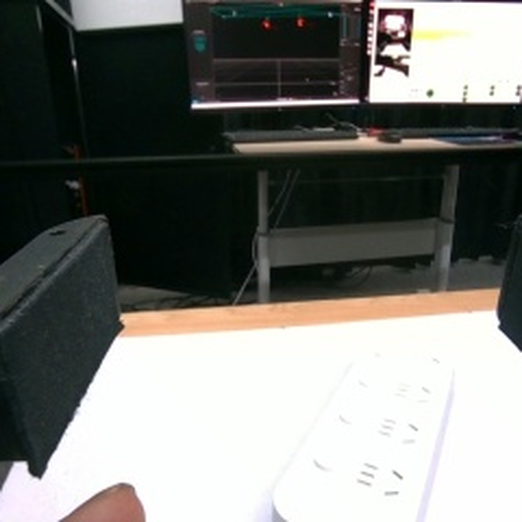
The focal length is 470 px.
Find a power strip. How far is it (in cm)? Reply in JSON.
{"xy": [359, 475], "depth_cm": 25.3}
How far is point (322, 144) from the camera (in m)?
1.47
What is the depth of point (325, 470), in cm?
25.7
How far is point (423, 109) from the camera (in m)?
2.16
